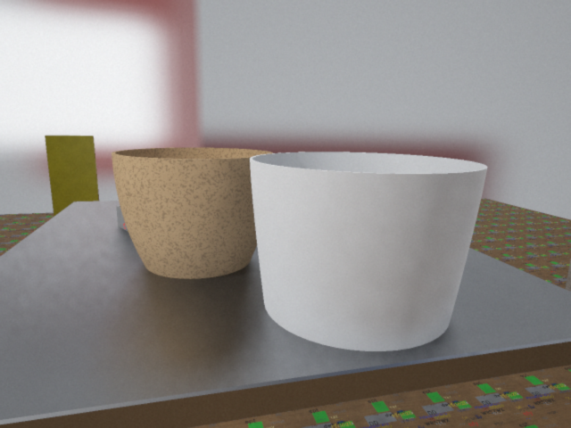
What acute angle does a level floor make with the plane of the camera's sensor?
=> 77°.
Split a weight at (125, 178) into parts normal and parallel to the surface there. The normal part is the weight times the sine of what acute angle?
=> 4°.
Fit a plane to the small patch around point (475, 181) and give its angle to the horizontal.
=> 86°.
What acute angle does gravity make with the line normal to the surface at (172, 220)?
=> 79°.
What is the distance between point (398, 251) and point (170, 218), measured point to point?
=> 10.5 in.
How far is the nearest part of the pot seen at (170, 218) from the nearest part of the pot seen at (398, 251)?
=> 0.8 in.
